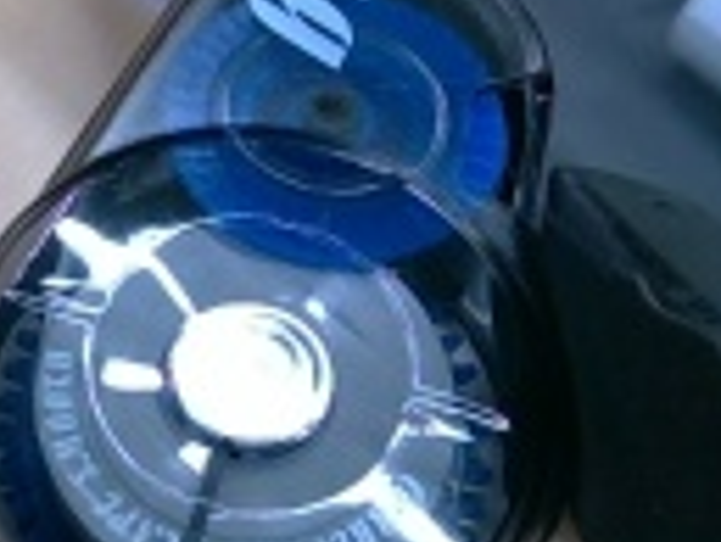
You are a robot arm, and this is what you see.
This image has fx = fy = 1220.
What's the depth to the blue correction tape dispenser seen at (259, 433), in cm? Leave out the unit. 8.6
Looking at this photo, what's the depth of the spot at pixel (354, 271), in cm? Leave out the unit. 9.2
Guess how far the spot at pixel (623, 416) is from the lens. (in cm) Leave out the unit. 8.8
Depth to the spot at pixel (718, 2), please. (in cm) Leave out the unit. 20.8
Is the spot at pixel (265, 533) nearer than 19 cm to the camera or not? yes
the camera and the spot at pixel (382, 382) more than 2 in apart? yes
